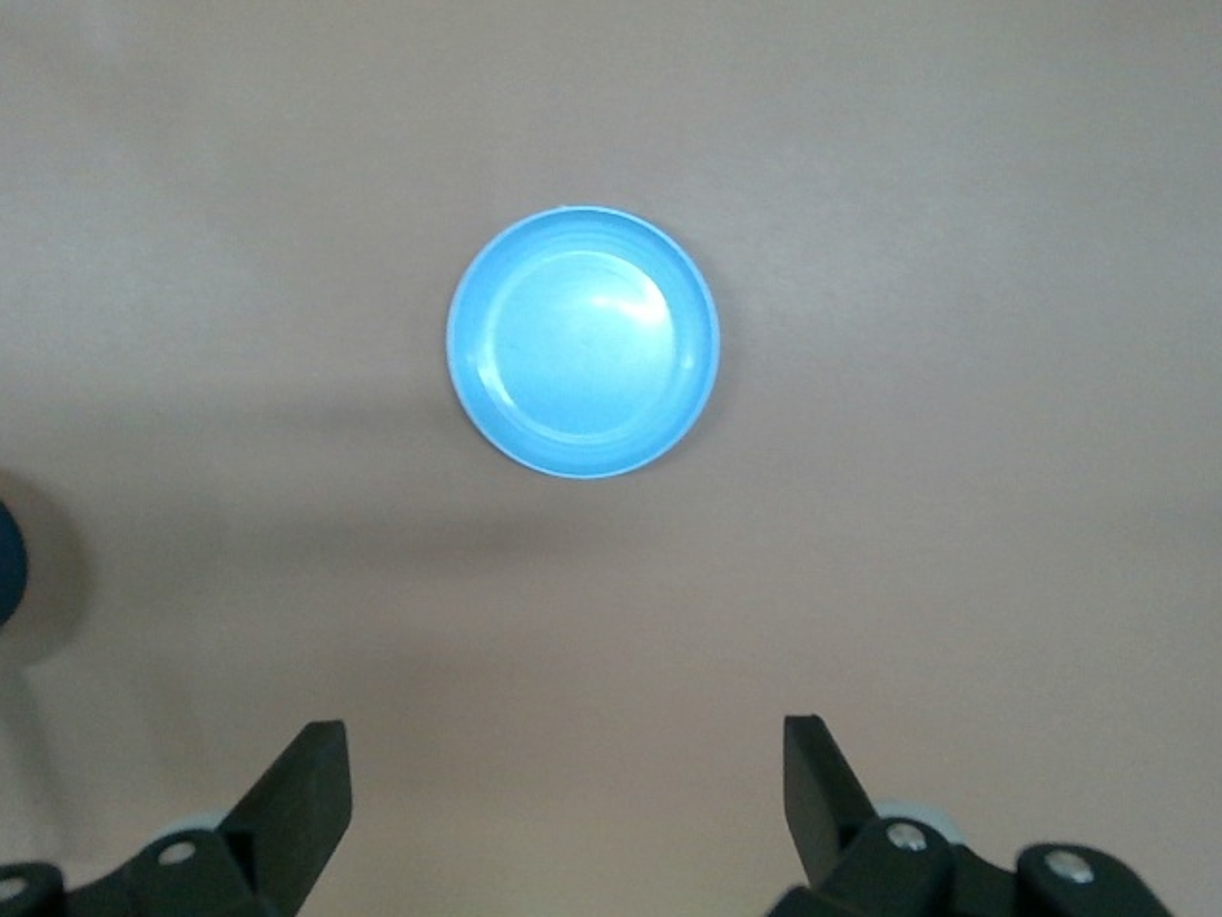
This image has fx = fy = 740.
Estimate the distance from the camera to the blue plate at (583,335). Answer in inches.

21.8 inches

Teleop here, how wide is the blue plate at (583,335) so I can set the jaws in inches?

7.8 inches

